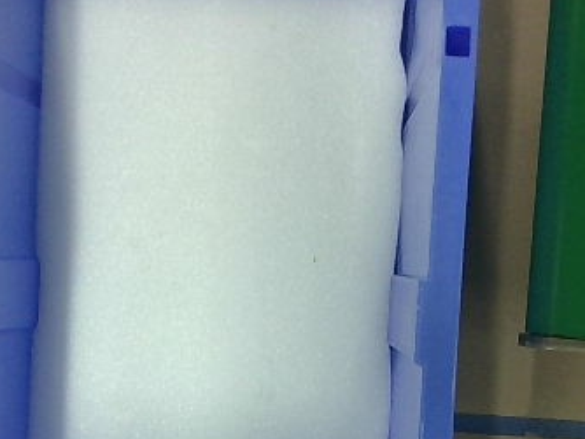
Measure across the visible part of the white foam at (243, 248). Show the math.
Real size ≈ 16.4 cm
Opposite edges: (38, 240), (394, 254)
Size in the image = √((394 − 38)² + (254 − 240)²) = 356 px
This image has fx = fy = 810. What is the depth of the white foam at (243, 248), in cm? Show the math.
Distance = focal length × real size / size in the image = 810 × 16.4 / 356 = 37.3 cm
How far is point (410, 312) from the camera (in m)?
0.33
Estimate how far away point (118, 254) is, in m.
0.37
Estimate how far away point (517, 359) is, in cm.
40.2
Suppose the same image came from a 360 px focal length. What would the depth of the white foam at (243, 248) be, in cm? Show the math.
Distance = focal length × real size / size in the image = 360 × 16.4 / 356 = 16.6 cm
